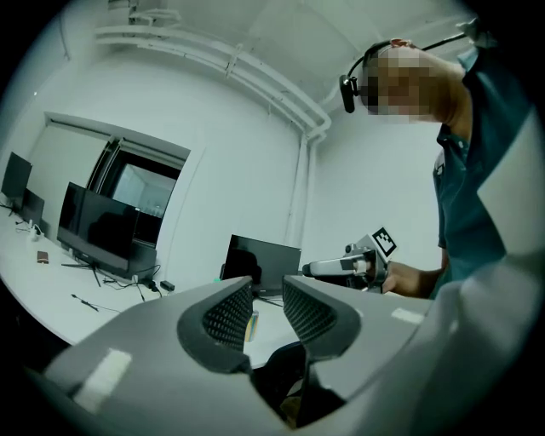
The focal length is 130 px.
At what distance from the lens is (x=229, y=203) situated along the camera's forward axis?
1.03 meters

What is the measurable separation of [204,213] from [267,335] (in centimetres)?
88.0

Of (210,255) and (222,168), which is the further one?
(222,168)

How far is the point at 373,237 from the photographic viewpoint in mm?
214

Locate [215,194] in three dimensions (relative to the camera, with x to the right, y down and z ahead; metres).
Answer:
(-0.436, -0.174, 0.974)

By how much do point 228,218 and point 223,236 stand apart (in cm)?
15.0

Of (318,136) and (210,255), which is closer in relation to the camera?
(210,255)

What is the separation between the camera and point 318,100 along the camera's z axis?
1375mm

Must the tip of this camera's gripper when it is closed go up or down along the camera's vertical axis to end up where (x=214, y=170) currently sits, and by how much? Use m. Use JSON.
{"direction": "up", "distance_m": 0.430}

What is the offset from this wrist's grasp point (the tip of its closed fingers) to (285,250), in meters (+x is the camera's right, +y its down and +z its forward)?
(0.112, 0.220, 0.883)

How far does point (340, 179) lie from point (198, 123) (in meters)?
1.53

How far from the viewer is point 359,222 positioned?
3.422 feet

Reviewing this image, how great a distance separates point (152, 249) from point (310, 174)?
173.5 cm

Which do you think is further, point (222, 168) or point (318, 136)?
point (318, 136)

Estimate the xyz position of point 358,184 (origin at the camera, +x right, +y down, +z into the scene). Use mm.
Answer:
(894, -324, 1132)

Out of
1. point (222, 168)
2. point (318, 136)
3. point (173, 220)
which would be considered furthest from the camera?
point (318, 136)

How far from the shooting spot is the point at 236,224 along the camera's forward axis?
1050 millimetres

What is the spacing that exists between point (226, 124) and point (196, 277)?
4.533 ft

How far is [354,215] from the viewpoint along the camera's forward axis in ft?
3.60

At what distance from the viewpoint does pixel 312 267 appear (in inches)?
8.29

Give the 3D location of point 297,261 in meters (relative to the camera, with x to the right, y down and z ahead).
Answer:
(0.230, 0.380, 1.044)

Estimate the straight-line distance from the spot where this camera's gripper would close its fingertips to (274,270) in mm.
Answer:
886

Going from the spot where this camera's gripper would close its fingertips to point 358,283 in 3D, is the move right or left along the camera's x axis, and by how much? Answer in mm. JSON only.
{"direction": "right", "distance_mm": 163}

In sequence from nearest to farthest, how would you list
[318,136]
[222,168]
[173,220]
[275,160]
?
[173,220] → [222,168] → [275,160] → [318,136]

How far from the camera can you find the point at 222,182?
3.334 feet

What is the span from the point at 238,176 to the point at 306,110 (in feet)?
4.85

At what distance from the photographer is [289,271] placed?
98.7 centimetres
